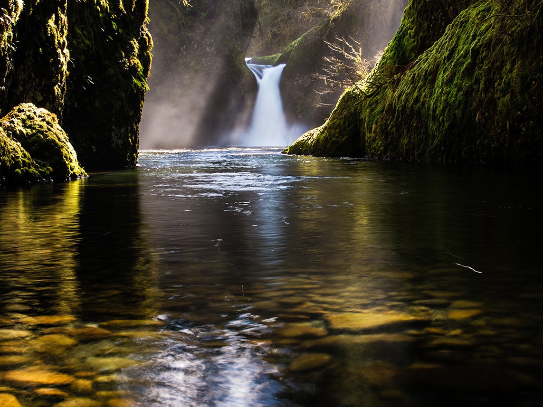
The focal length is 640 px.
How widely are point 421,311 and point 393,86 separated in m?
14.7

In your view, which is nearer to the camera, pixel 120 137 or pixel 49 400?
pixel 49 400

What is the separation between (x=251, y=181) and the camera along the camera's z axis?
9401mm

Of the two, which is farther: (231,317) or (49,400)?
(231,317)

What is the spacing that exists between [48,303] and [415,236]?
2474 mm

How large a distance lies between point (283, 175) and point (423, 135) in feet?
16.8

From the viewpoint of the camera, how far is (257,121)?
37.3 m

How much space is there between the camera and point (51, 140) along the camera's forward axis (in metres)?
10.9

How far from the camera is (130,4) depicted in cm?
1551

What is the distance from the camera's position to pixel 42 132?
10.8 metres

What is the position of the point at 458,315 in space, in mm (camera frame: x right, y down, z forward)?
(677, 407, 2309)

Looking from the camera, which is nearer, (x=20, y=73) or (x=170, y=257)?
(x=170, y=257)

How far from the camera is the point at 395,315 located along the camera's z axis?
7.65 feet

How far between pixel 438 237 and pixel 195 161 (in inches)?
520

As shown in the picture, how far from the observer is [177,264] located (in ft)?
11.0

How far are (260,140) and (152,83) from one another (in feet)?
23.3

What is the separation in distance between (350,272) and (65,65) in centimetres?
1098

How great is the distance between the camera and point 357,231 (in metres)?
4.45

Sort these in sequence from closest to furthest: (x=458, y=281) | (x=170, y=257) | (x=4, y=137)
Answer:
(x=458, y=281) < (x=170, y=257) < (x=4, y=137)

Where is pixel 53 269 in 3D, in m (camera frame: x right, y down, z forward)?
(-1.12, 0.34, 3.25)

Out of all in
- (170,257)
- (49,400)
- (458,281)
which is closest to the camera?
(49,400)

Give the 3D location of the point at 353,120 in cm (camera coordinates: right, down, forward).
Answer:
(233, -234, 1811)

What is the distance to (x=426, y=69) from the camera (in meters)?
14.8
